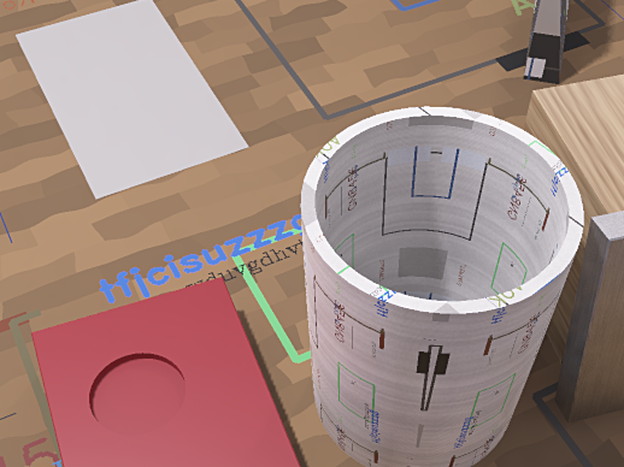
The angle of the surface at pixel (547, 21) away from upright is 0°.
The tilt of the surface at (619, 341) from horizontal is 80°.
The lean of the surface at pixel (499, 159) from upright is 1°.
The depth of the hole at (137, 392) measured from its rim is 0.004 m.
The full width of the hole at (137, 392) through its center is 0.033 m.
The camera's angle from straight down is 42°.
